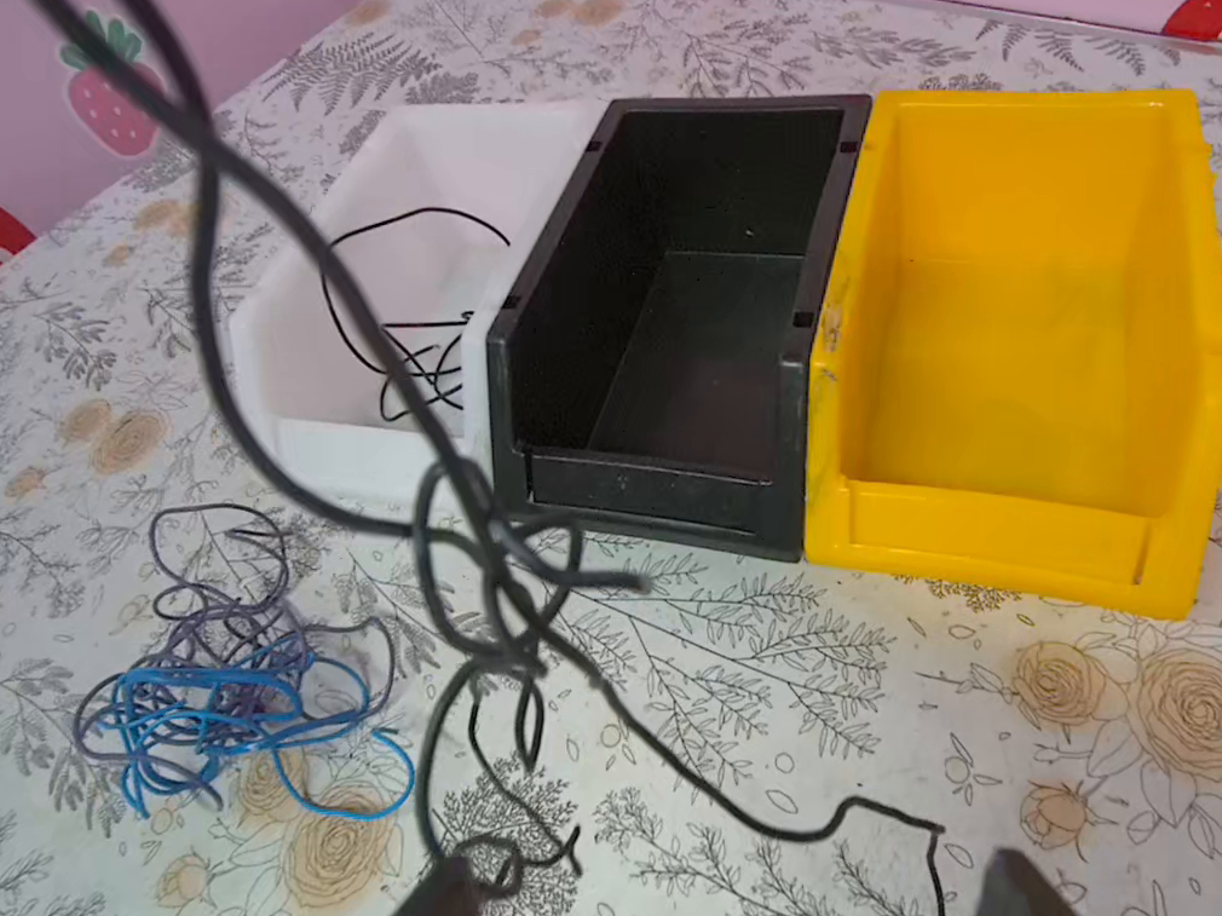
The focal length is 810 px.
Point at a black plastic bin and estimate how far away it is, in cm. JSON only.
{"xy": [651, 334], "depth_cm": 39.1}
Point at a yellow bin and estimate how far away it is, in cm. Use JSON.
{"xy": [1022, 364], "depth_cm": 34.1}
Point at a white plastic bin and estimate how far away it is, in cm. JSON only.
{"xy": [473, 159], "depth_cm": 40.9}
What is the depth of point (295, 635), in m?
0.33
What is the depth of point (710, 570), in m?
0.32
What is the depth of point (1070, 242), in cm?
35.8
